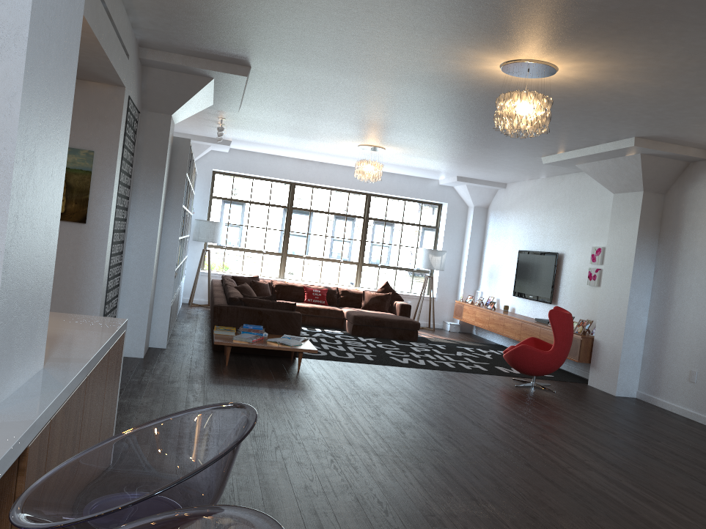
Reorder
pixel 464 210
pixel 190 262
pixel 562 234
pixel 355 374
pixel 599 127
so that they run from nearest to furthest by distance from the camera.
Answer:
1. pixel 599 127
2. pixel 355 374
3. pixel 562 234
4. pixel 190 262
5. pixel 464 210

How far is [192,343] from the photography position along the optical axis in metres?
8.01

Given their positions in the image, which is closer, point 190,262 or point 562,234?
point 562,234

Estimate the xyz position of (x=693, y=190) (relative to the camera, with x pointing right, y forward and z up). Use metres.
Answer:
(3.95, 7.55, 0.86)

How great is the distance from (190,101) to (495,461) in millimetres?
4575

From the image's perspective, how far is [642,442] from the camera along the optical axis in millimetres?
5848

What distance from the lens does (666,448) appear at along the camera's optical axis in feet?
18.8

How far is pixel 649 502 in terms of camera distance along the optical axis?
4251 mm

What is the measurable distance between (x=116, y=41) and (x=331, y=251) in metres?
8.57

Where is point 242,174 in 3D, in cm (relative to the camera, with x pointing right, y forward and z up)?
(-214, 1259, 174)

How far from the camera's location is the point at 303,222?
42.5ft

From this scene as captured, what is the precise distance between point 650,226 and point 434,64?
4.16 meters

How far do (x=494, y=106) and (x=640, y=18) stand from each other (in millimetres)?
2620

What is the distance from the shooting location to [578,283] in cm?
964

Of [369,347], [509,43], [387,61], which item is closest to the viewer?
[509,43]

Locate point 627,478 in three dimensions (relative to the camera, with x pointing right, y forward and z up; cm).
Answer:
(199, 470, -155)

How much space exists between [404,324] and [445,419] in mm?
4890

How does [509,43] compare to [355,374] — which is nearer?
[509,43]

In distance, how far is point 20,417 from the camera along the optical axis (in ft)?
5.59

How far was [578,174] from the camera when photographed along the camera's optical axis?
392 inches

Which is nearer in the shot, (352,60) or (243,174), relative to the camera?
(352,60)

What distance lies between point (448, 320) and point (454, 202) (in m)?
2.42

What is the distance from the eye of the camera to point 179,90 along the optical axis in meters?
6.50
